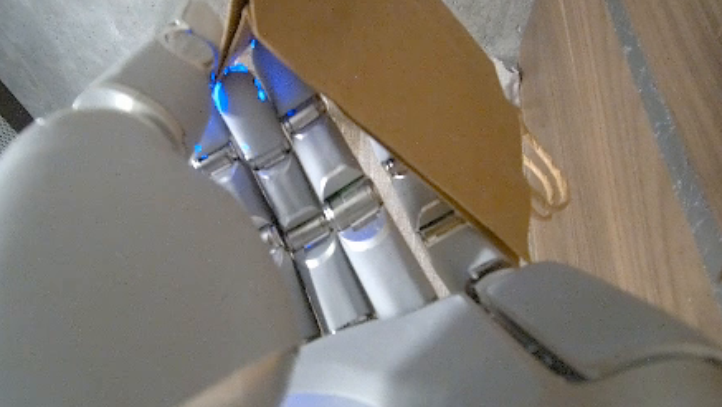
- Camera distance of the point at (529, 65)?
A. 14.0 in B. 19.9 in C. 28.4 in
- C
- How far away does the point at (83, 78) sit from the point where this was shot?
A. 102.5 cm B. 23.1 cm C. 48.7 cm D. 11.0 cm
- A
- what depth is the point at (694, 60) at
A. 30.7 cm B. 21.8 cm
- A
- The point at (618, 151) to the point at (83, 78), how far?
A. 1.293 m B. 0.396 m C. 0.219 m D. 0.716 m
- A
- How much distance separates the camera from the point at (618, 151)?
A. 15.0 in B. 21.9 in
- A
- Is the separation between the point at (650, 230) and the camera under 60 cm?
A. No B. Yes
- B
